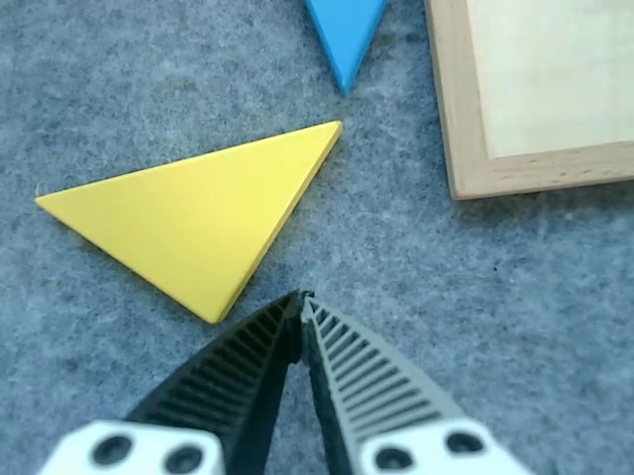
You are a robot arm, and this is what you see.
Query: Has the surface at (609,213) got more than 150 millimetres of space between it and the camera? True or false?
Result: false
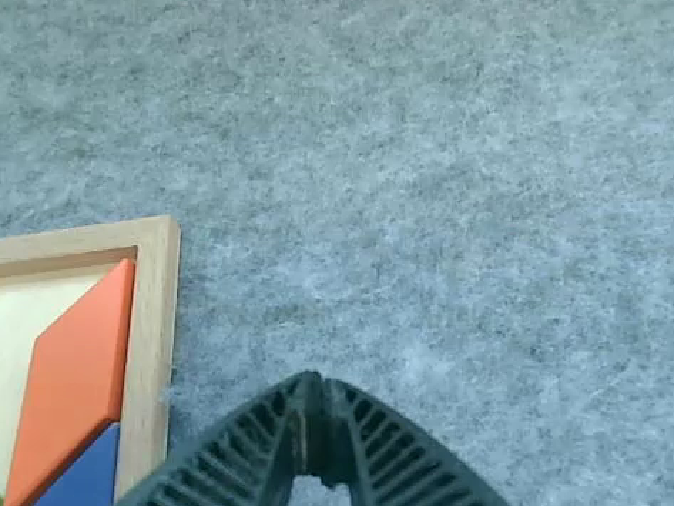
Query: Has the surface at (71,469) got more than 300 millimetres of space between it and the camera? True or false?
Result: false
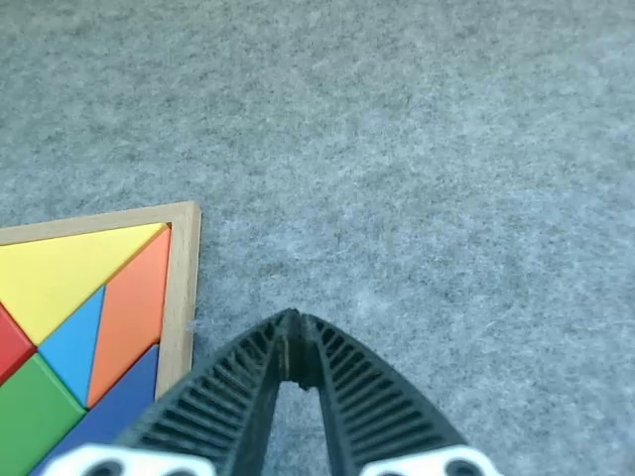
Query: Has the surface at (317,252) got more than 90 millimetres of space between it and the camera? True or false?
Result: true
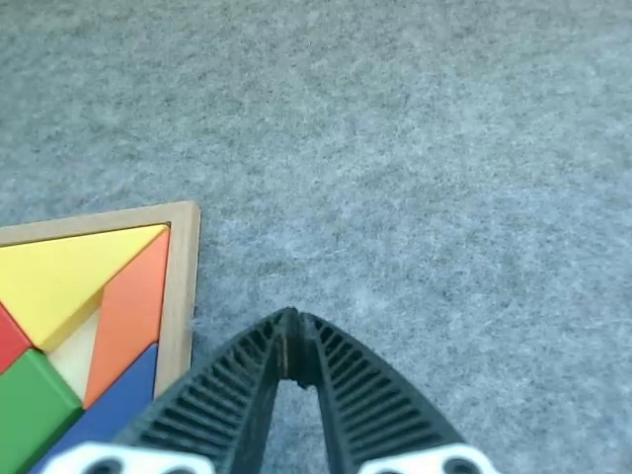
Query: Has the surface at (381,67) got more than 93 millimetres of space between it and the camera? True or false?
Result: true
